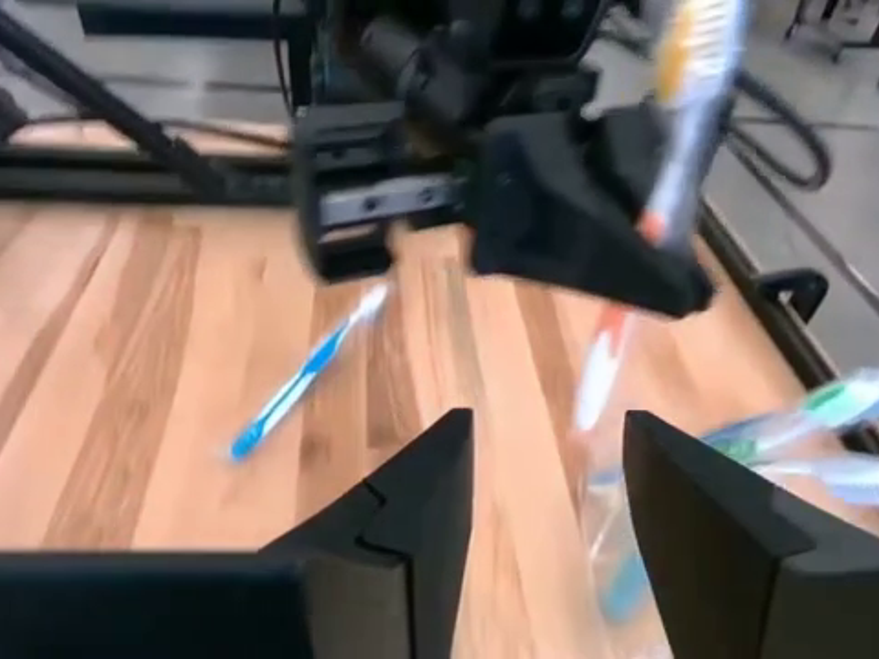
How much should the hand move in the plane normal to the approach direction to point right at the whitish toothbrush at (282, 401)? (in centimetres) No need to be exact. 16 cm to the left / 13 cm down
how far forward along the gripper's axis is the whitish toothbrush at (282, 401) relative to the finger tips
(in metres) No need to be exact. 0.27 m
